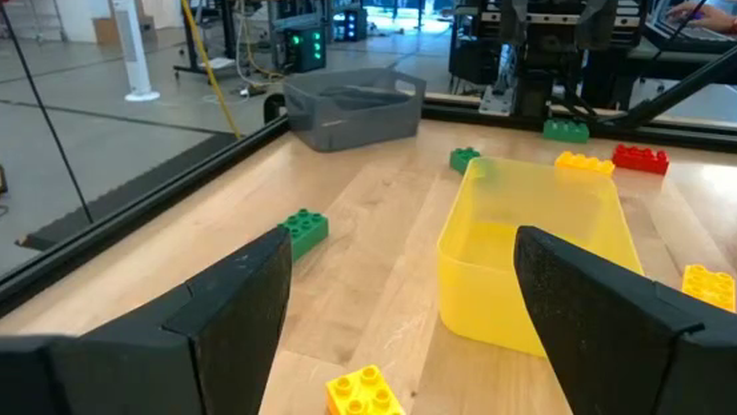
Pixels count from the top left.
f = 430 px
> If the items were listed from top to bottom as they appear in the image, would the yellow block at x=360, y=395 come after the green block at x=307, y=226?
Yes.
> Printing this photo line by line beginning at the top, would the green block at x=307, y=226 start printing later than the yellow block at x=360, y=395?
No.
